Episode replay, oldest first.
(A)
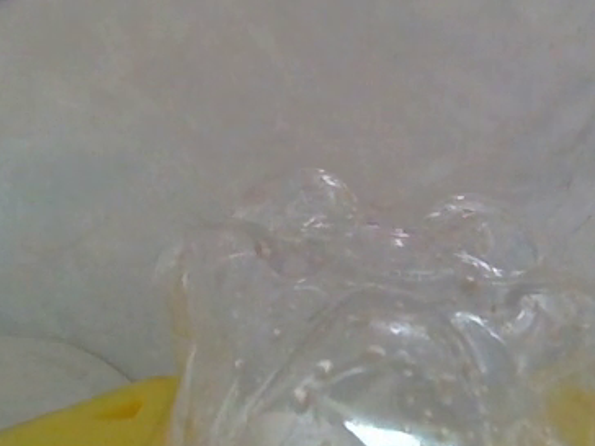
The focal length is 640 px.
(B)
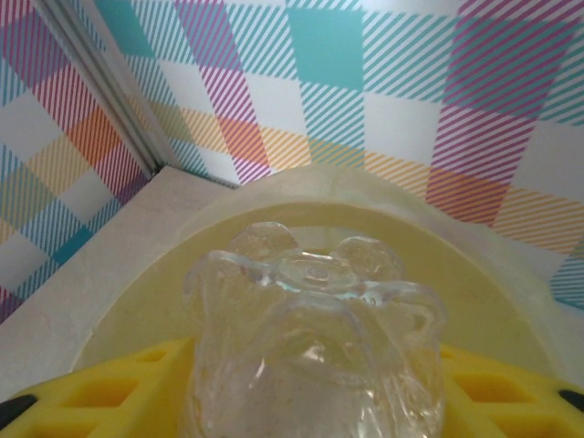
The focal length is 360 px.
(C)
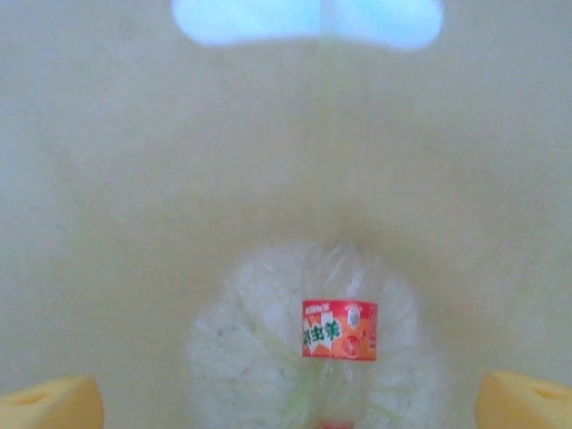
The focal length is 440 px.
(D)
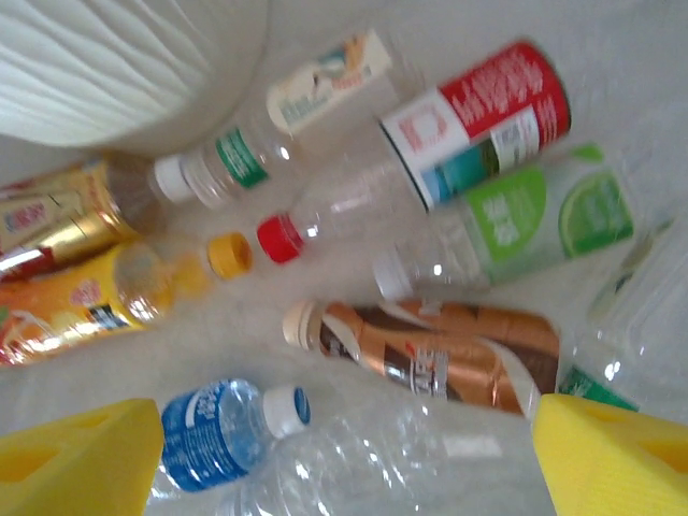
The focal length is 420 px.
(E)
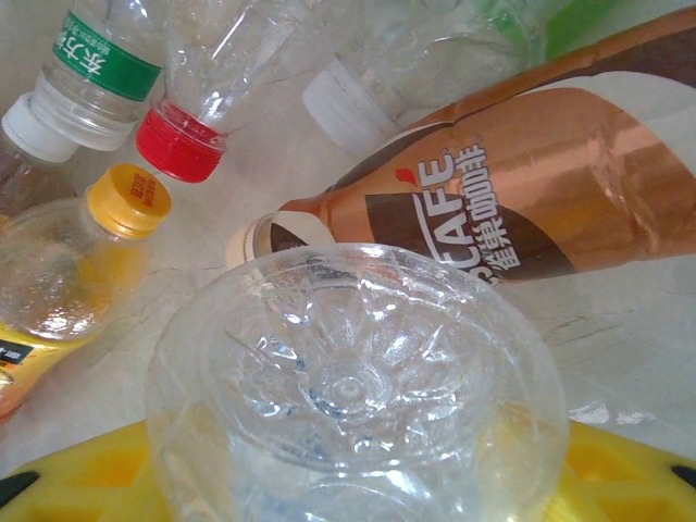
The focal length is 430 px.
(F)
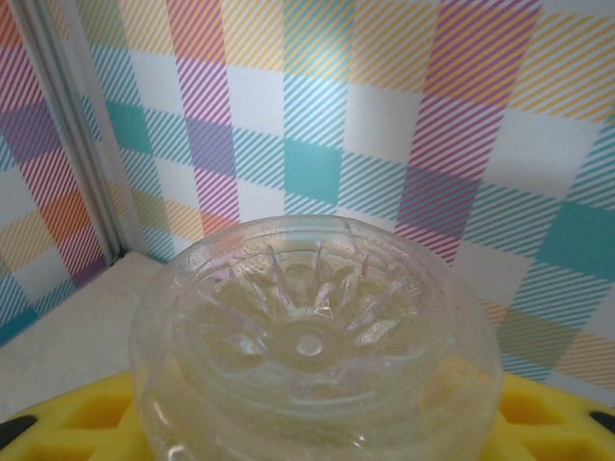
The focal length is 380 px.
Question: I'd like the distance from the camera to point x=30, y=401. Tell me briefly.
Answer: The camera is 0.563 m from point x=30, y=401.

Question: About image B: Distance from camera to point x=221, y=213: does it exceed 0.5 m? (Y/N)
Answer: N

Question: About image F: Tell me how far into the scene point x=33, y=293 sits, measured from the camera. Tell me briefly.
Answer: That's 0.727 m.

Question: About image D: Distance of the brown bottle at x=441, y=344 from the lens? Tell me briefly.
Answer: About 0.230 m from the camera.

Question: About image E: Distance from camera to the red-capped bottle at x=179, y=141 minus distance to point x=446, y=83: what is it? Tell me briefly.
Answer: 0.034 m behind.

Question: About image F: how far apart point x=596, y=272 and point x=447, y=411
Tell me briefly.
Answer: Around 0.494 m, point to point.

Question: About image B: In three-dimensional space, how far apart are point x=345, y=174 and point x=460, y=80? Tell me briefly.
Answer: Roughly 0.184 m.

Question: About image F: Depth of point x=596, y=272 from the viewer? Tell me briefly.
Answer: Approximately 0.441 m.

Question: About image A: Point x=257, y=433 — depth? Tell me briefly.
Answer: Close to 0.073 m.

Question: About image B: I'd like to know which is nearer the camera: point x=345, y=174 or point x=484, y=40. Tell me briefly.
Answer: Point x=345, y=174 is nearer.

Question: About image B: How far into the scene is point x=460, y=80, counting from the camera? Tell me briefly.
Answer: Estimated at 0.344 m.

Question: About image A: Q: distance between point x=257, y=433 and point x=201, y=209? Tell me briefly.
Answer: Roughly 0.228 m.

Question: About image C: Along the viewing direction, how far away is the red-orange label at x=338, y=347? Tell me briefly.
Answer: Approximately 0.309 m.

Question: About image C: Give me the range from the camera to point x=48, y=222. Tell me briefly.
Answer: 0.179 m or so.

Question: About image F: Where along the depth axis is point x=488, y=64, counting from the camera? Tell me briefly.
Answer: Around 0.376 m.

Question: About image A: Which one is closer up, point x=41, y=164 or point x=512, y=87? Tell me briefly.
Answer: Closer: point x=512, y=87

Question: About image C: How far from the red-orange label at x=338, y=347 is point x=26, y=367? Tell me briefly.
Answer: Just about 0.197 m.

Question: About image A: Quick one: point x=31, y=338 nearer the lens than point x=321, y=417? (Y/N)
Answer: N

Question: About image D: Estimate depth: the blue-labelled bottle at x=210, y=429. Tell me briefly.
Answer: Its depth is about 0.254 m.

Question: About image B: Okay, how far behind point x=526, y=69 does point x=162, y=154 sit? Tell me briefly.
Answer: About 0.493 m further away.

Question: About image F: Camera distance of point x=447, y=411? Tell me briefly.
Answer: It's roughly 0.065 m from the lens.

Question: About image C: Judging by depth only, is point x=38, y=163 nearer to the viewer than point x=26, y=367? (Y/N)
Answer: Y

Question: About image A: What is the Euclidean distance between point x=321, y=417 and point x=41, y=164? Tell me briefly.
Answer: Close to 0.299 m.

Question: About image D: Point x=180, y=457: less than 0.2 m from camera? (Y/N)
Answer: N

